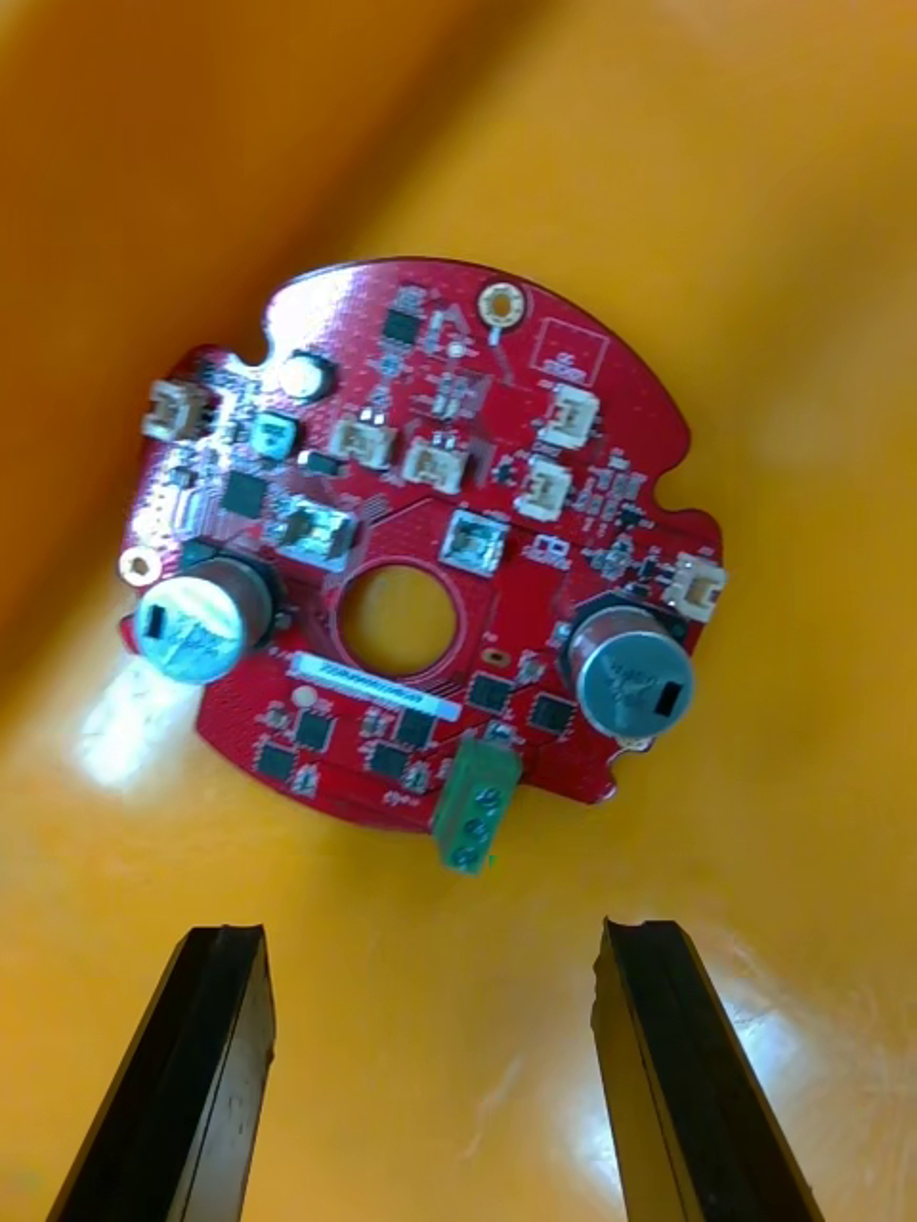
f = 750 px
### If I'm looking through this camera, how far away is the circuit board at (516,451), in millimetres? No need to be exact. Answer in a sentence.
I'd say 112 mm.

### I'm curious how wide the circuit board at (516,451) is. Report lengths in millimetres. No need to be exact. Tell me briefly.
Probably around 90 mm.

